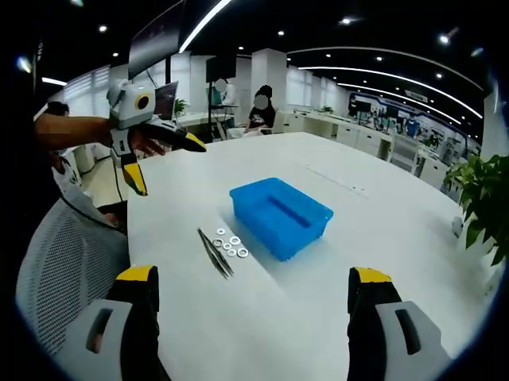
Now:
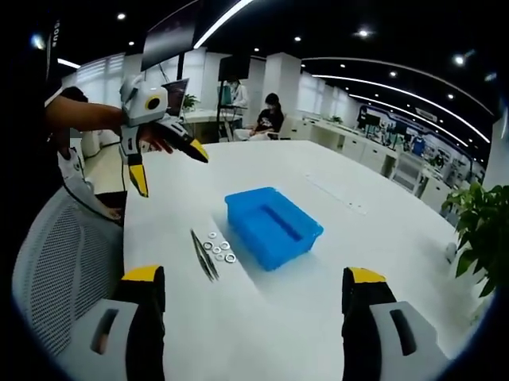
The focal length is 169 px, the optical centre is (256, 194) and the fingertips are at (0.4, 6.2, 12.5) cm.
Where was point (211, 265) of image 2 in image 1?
[223, 262]
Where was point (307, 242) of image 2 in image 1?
[318, 228]
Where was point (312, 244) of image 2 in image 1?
[323, 229]
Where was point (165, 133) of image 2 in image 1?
[157, 133]
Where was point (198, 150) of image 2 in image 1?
[194, 140]
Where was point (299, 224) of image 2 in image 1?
[307, 211]
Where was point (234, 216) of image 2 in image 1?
[240, 209]
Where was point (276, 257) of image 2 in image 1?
[289, 246]
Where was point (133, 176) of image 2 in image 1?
[128, 175]
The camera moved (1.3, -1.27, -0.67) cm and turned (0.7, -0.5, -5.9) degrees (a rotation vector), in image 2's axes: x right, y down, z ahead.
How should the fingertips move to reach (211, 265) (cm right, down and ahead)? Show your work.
Same point in image 1: (223, 262)
Lens distortion: small
Without the rotation = (223, 262) rotated by (-0.7, 0.5, 5.9) degrees = (217, 261)
Disparity in x = 217 − 211 = 6 px, too small to triangulate
Estimated depth ≈ 24.8 cm
Right of the camera ≈ -7.2 cm
Down from the camera ≈ 11.6 cm
Offset = (right, down, depth) − fingertips = (-7.2, 11.6, 24.8) − (0.4, 6.2, 12.5) = (-7.6, 5.4, 12.3) cm
Would closing now pinch that exact spot? no
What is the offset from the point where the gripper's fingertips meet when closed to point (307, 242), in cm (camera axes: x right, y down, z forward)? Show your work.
Same point in image 1: (318, 228)
Lens distortion: small
Without the rotation = (318, 228) rotated by (-0.7, 0.5, 5.9) degrees = (316, 237)
Disparity in x = 316 − 307 = 9 px, too small to triangulate
Estimated depth ≈ 25.5 cm
Right of the camera ≈ 8.2 cm
Down from the camera ≈ 7.8 cm
Offset = (right, down, depth) − fingertips = (8.2, 7.8, 25.5) − (0.4, 6.2, 12.5) = (7.8, 1.6, 13.0) cm
Would closing now pinch that exact spot? no
